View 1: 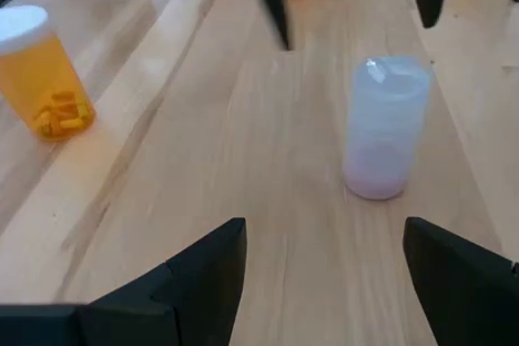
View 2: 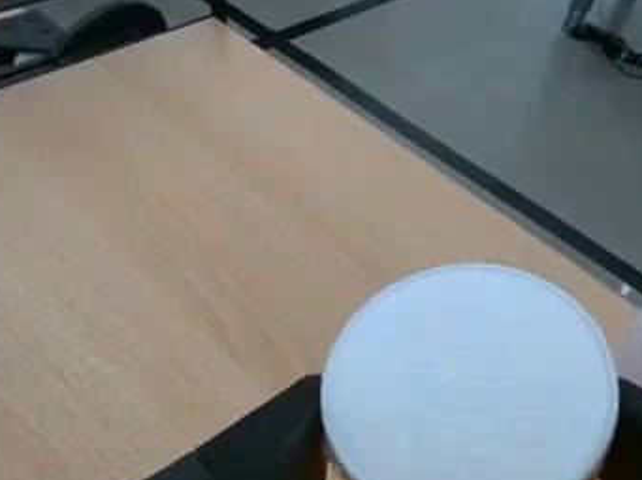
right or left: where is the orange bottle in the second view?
Right.
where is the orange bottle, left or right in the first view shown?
Left.
